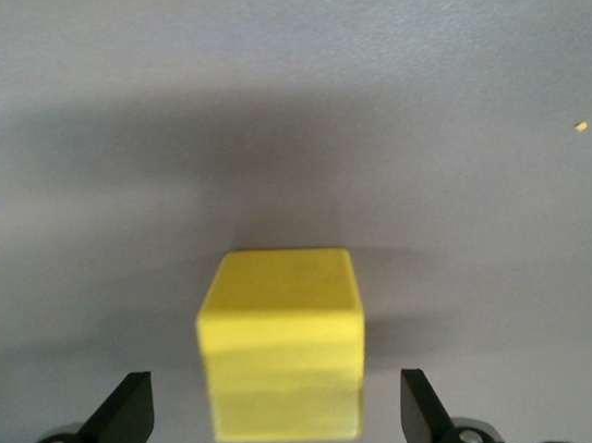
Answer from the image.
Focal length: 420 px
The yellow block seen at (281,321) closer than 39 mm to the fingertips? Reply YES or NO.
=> NO.
